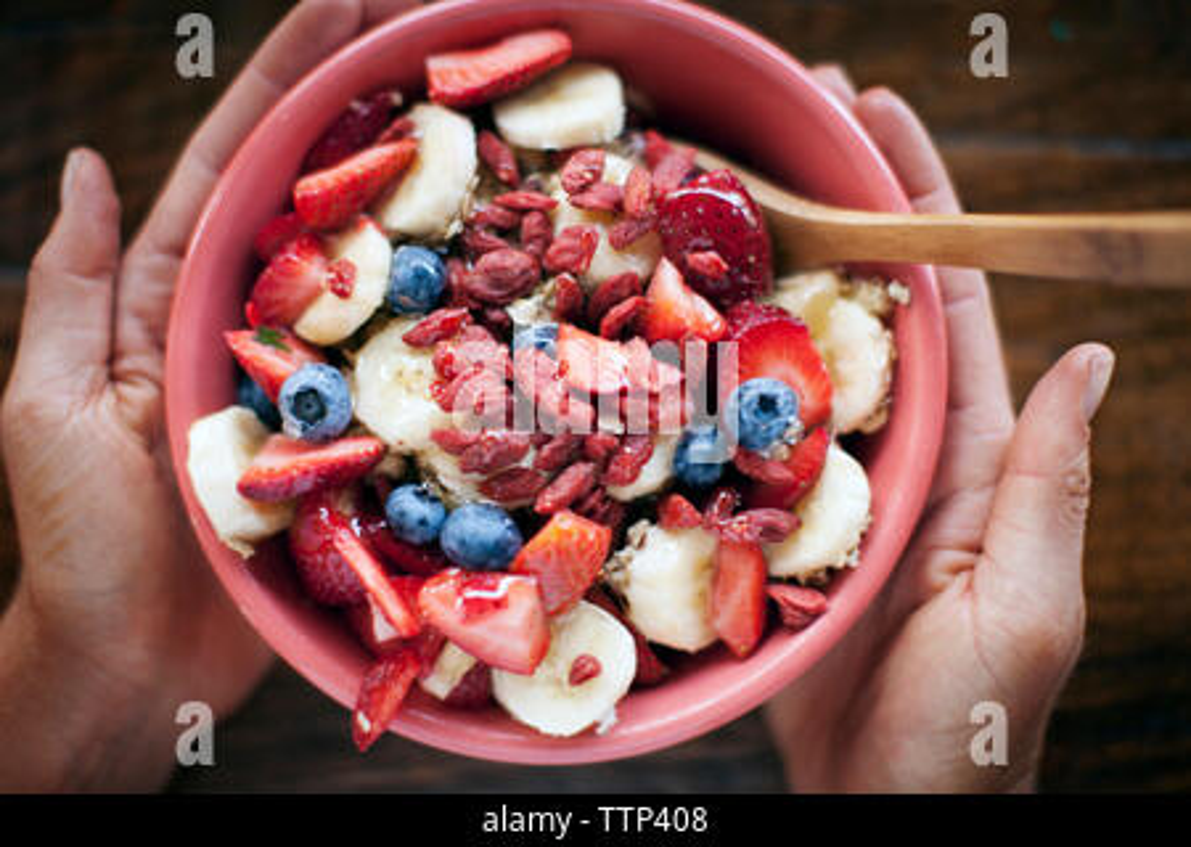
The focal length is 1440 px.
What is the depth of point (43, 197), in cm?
37.7
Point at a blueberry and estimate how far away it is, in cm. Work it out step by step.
Position in the image: (480, 538)
Edge pixels: (443, 530), (522, 541)
Size in pixels = √((522 - 443)² + (541 - 530)²) = 80 px
Physical size ≈ 1.5 cm
Distance = focal length × physical size / size in pixels = 1440 × 1.5 / 80 = 27.0 cm
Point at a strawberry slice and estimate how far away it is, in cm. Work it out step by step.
Position in the image: (308, 467)
Edge pixels: (236, 485), (382, 451)
Size in pixels = √((382 - 236)² + (485 - 451)²) = 150 px
Physical size ≈ 2.9 cm
Distance = focal length × physical size / size in pixels = 1440 × 2.9 / 150 = 27.8 cm
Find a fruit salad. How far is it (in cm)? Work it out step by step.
Position in the image: (538, 395)
Edge pixels: (300, 178), (797, 628)
Size in pixels = √((797 - 300)² + (628 - 178)²) = 670 px
Physical size ≈ 13.7 cm
Distance = focal length × physical size / size in pixels = 1440 × 13.7 / 670 = 29.4 cm
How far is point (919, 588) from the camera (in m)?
0.335
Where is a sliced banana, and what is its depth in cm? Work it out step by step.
Position in the image: (845, 342)
Edge pixels: (819, 271), (880, 427)
Size in pixels = √((880 - 819)² + (427 - 271)²) = 168 px
Physical size ≈ 3.6 cm
Distance = focal length × physical size / size in pixels = 1440 × 3.6 / 168 = 30.9 cm
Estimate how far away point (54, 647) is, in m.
0.336
